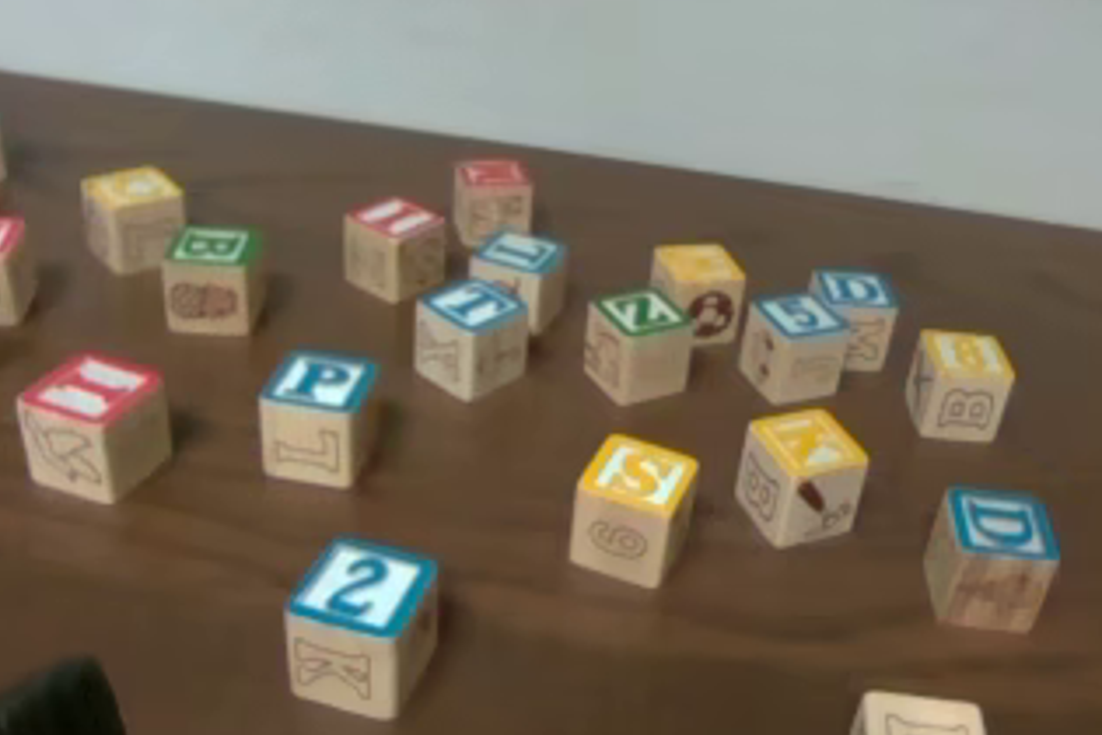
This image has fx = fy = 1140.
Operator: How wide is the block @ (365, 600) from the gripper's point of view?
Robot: About 1.5in
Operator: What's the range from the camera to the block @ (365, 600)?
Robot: About 11.1in
